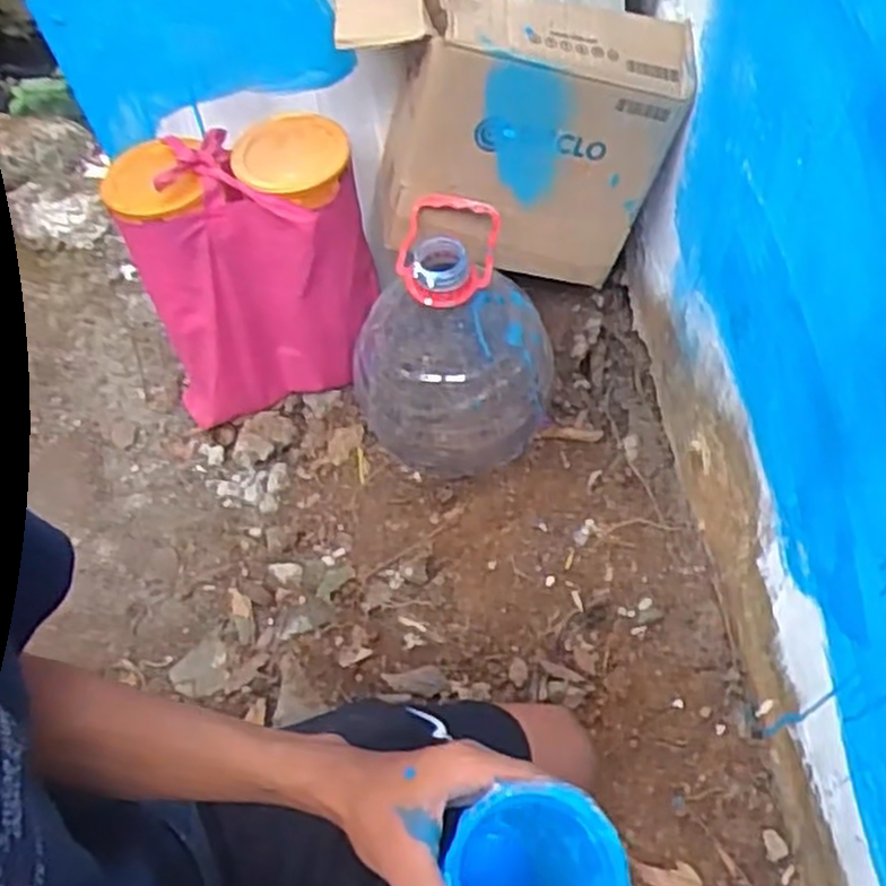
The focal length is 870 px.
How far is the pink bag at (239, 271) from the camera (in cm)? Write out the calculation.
Edge pixels: (215, 128), (301, 393)
Real size ≈ 33.9 cm
Size in the image = sqrt((301 - 215)^2 + (393 - 128)^2) = 279 px
Distance from the camera = focal length * real size / size in the image = 870 * 33.9 / 279 = 105.7 cm
